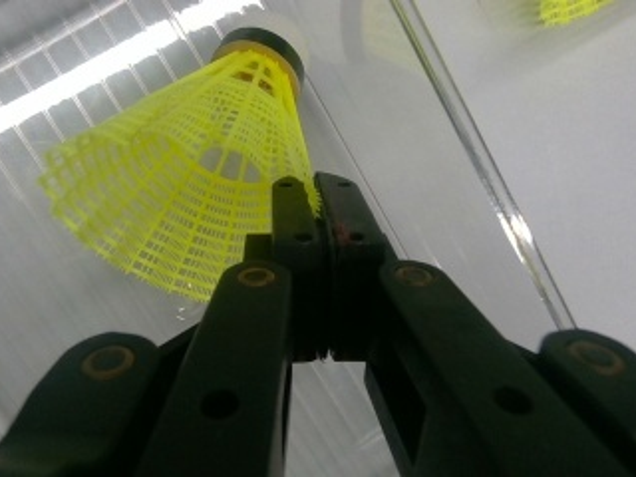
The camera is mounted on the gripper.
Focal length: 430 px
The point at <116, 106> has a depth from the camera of 139 millimeters.
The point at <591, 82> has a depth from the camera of 174 millimeters.
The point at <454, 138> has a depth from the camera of 165 millimeters.
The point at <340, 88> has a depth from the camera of 154 millimeters.
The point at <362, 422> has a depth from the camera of 167 millimeters.
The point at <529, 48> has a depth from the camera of 167 millimeters.
